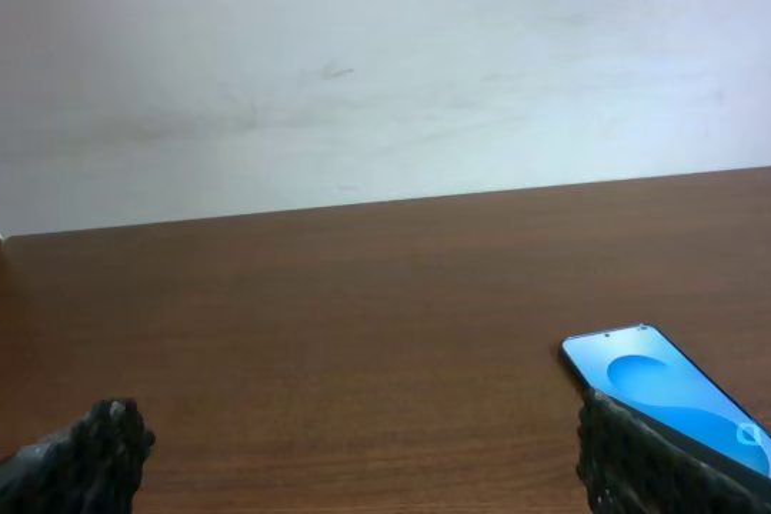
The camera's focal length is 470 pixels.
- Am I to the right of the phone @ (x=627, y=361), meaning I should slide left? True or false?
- false
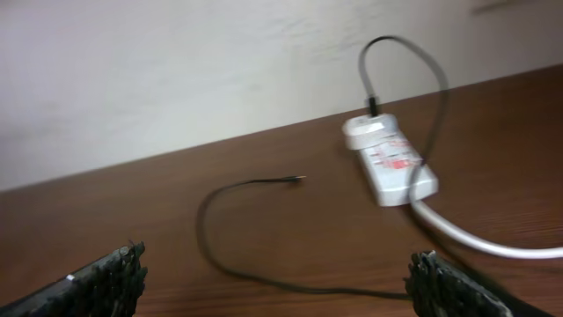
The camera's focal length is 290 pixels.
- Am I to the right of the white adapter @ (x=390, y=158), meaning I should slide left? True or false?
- false
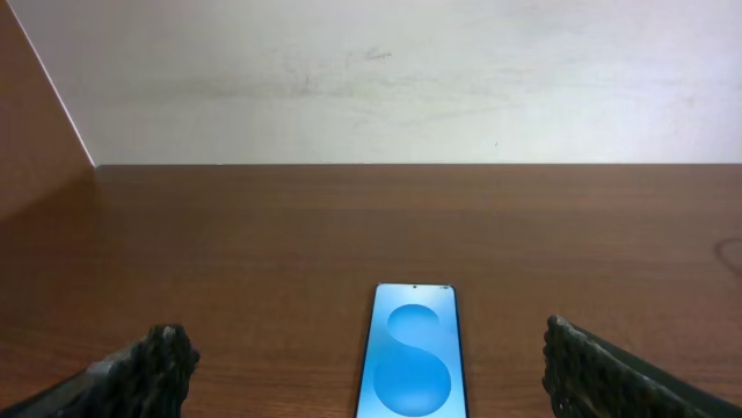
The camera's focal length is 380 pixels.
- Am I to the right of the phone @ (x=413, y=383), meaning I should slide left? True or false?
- false
